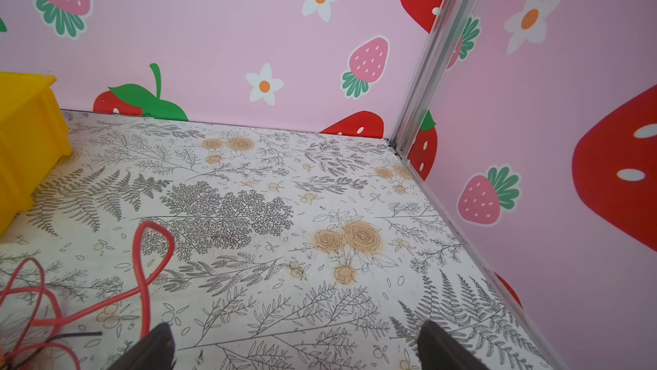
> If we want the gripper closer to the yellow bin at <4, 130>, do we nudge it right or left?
left
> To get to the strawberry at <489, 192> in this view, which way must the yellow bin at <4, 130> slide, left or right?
right
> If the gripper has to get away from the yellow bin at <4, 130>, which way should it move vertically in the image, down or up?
down
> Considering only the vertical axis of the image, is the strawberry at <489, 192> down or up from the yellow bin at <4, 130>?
down
